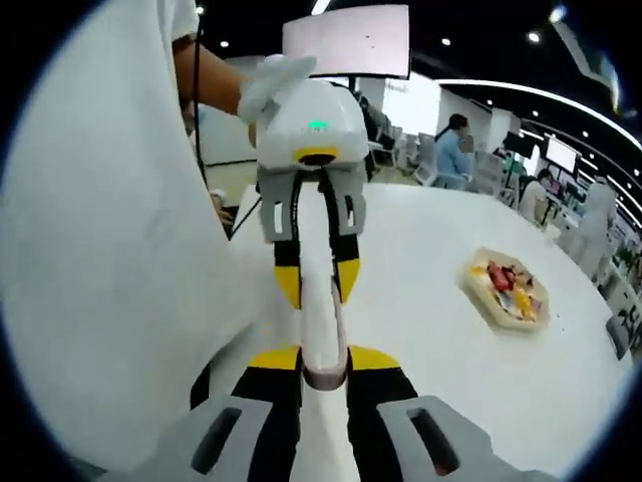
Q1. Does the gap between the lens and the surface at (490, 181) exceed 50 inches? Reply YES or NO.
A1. YES

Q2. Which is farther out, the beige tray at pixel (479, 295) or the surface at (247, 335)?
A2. the beige tray at pixel (479, 295)

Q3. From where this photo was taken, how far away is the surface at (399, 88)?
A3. about 146.0 inches

